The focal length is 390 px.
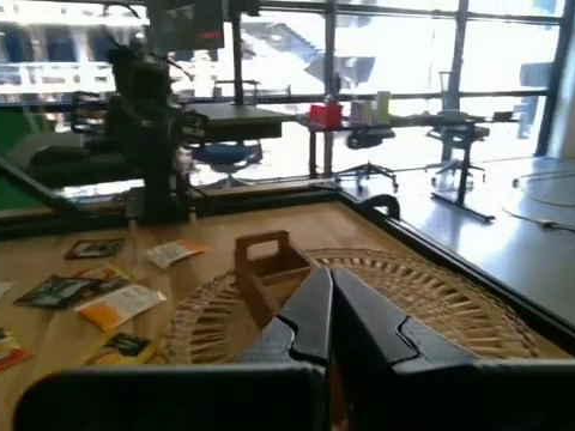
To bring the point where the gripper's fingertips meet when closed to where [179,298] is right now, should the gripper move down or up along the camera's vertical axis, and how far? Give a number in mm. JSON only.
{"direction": "down", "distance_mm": 84}

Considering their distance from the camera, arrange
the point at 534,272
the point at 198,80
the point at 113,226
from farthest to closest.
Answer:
the point at 198,80
the point at 534,272
the point at 113,226

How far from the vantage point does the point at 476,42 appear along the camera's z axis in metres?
3.92

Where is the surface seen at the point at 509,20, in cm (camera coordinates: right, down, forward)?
(232.3, -203.6, 395.9)

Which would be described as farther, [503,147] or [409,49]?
[503,147]

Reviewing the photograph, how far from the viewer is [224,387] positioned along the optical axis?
3.4 centimetres

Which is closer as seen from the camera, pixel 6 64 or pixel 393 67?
pixel 6 64

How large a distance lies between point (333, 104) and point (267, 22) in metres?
1.28

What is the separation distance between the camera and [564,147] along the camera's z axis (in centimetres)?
434.1

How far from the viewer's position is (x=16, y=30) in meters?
2.90

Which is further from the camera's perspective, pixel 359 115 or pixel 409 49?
pixel 409 49

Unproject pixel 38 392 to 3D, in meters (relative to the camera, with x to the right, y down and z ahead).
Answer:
(-0.022, 0.016, 0.035)

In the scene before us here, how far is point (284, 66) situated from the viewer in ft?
11.19

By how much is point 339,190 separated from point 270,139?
0.36 meters

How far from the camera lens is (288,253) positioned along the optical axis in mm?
486

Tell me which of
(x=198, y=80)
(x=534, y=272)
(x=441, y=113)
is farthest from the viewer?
(x=198, y=80)

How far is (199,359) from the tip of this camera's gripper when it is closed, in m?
0.30

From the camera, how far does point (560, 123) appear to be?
4312mm

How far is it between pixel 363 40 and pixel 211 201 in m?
3.31

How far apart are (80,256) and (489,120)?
9.567ft

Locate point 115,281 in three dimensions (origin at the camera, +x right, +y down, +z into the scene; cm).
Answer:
(-22.7, 8.8, 51.9)

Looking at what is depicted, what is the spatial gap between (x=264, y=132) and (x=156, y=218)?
480mm

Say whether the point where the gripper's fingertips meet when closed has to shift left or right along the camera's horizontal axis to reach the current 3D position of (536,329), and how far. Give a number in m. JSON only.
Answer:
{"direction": "right", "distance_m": 0.247}

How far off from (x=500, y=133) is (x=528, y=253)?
235.4 centimetres

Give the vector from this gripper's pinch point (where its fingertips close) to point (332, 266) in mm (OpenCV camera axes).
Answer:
(50, 53, 438)

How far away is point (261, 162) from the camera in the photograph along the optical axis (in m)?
3.40

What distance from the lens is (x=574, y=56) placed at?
4113 millimetres
